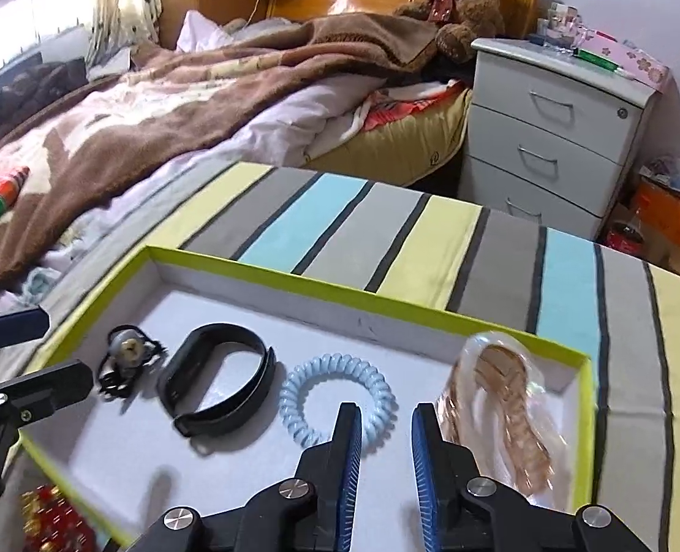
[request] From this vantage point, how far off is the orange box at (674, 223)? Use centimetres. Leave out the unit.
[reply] 69.6
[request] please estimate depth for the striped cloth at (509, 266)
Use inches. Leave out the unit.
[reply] 9.8
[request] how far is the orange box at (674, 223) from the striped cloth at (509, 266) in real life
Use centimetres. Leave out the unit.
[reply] 88.6
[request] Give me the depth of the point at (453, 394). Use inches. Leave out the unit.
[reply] 5.7
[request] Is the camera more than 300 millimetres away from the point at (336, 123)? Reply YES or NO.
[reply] YES.
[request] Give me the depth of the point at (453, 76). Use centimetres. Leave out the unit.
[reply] 87.0
